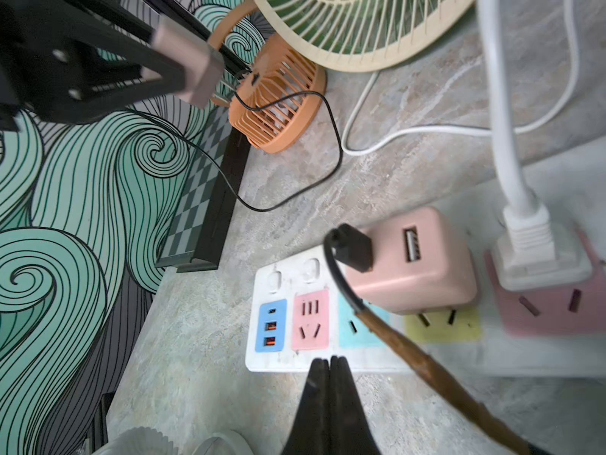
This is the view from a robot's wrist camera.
Prompt: Is the surface at (495,50) nearer to the camera than the surface at (573,58), or the other way round?
Response: surface at (495,50)

Prompt: Depth-wise, which is further back, the surface at (231,290) or the surface at (174,173)?
Response: surface at (174,173)

Prompt: Let me check the distance from the surface at (414,147) to the surface at (291,274). Use centimetres. Leave out the unit.
Response: 13.9

Prompt: The surface at (414,147) — depth in centimetres? Leave out the unit.
Response: 19.8

Prompt: Estimate the distance between the camera and the surface at (291,274). Use centimetres. Leave out the unit.
Response: 21.1

Prompt: What's the depth to the surface at (83,90) in centimetres? Leave out the unit.
Response: 18.1

Prompt: What's the as-the-crow-flies distance from the surface at (573,58) to the surface at (495,50) in centimetres? Leave out the unit.
Response: 15.7

